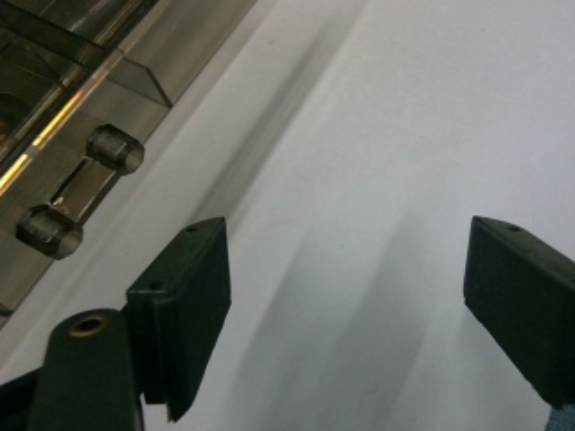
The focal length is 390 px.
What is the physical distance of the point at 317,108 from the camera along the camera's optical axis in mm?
158

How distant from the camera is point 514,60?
153 mm

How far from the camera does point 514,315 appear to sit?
77 mm

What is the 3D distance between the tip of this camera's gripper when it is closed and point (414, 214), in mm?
36

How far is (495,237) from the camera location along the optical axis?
3.25 inches

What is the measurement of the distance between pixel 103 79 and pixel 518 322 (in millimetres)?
110

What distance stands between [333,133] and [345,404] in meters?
0.096

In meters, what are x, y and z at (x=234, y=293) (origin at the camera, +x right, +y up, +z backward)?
(-0.018, -0.027, -0.134)

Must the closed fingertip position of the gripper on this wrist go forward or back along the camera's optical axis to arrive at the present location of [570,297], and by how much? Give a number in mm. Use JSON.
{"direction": "back", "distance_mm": 49}

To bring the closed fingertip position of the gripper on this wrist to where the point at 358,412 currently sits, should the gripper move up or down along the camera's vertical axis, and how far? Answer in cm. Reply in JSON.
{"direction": "down", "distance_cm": 5.1}

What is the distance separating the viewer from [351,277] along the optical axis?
0.427 ft

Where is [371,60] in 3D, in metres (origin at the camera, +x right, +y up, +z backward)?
(0.036, 0.066, -0.164)

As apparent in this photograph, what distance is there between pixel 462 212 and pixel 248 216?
7.6cm

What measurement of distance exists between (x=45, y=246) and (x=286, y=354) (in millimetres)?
73

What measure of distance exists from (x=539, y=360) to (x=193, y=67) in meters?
0.164

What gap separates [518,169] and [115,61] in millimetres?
132

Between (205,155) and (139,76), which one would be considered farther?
(205,155)

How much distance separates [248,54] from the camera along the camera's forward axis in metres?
0.175

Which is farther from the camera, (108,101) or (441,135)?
(441,135)

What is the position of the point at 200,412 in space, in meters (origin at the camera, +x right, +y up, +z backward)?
(-0.027, -0.061, -0.122)

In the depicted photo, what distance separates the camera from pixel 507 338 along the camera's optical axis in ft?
0.263

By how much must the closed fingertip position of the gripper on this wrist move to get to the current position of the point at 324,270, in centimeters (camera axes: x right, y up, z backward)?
(-0.5, -1.1, -2.0)

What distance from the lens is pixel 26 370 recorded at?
0.135 meters

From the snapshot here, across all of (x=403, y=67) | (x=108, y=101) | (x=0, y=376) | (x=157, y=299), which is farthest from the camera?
(x=403, y=67)

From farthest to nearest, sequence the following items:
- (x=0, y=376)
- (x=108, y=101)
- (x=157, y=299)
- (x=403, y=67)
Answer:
(x=403, y=67) → (x=0, y=376) → (x=108, y=101) → (x=157, y=299)

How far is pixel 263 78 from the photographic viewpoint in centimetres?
16.8
